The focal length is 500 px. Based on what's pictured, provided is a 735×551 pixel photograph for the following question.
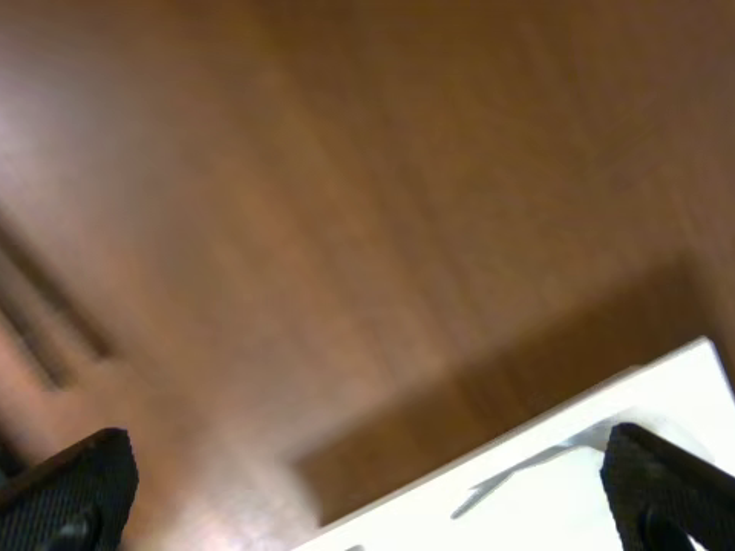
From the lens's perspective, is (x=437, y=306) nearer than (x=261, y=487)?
Yes

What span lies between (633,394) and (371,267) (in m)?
0.193

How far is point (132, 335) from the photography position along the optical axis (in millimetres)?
355

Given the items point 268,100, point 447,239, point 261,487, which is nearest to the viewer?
point 268,100

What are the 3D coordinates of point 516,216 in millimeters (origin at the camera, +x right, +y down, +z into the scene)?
(104, -41, 344)

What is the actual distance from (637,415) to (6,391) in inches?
18.36

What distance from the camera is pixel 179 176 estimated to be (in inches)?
13.12

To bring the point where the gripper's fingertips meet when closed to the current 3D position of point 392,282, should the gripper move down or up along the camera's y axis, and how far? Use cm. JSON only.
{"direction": "up", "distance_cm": 2.9}

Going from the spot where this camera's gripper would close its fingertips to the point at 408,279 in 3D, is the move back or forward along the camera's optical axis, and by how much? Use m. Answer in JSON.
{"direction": "forward", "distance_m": 0.256}

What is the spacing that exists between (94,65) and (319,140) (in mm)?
150

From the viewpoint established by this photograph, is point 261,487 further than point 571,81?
Yes

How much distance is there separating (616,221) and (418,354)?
0.169 meters

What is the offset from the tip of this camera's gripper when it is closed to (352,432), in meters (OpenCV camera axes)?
(-0.011, 0.084, 0.278)

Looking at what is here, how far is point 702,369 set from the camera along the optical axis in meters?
0.318

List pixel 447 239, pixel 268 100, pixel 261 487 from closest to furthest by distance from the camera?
pixel 268 100 → pixel 447 239 → pixel 261 487

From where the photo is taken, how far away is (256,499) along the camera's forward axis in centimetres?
38.3

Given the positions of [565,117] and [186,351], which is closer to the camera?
[565,117]

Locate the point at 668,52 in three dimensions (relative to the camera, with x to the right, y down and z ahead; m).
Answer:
(0.200, -0.148, 0.325)

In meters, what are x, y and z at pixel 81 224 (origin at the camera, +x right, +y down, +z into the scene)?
(-0.194, -0.035, 0.338)

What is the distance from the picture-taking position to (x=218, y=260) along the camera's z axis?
1.132 feet

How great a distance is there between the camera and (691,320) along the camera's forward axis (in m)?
0.363

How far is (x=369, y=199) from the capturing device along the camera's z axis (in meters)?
0.339

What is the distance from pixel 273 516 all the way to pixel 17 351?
224mm

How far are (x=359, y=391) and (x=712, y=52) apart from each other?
33.6 centimetres

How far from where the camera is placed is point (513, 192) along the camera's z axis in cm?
34.1

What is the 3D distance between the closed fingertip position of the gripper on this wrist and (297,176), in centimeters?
26.4

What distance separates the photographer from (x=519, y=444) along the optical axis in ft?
1.063
